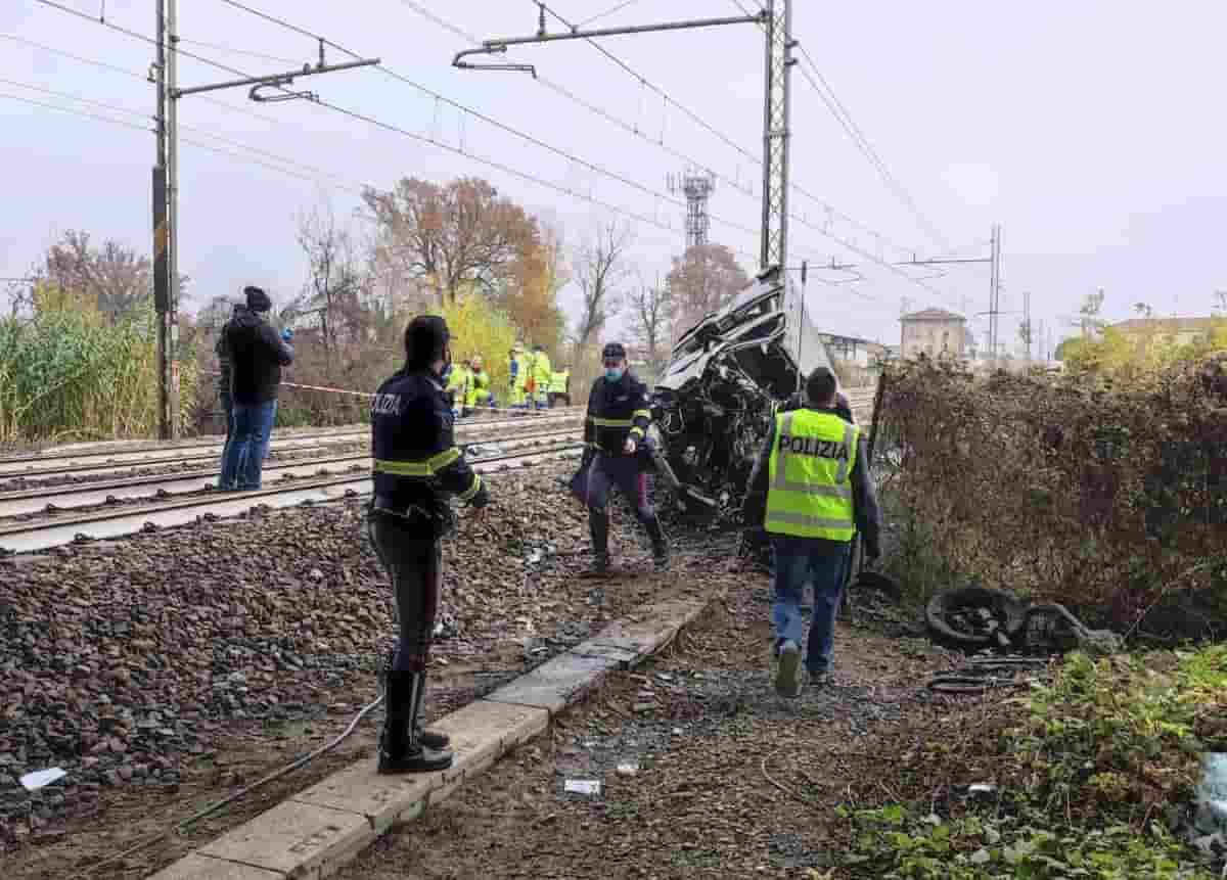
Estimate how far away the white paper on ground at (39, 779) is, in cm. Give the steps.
Edges: (20, 785), (66, 771)
Physical size ≈ 21.3 cm
Size in the image = √((66 − 20)² + (785 − 771)²) = 48 px
Focal length ≈ 1030 px
Distance from the camera = focal length × physical size / size in the image = 1030 × 21.3 / 48 = 457.1 cm
